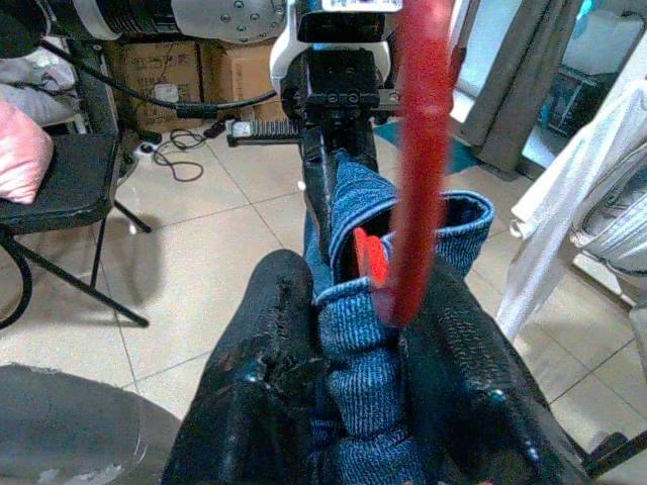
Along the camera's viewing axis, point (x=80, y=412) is 28.9 centimeters out.
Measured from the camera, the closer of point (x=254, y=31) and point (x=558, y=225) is point (x=254, y=31).
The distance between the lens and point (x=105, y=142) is 102.7 centimeters.
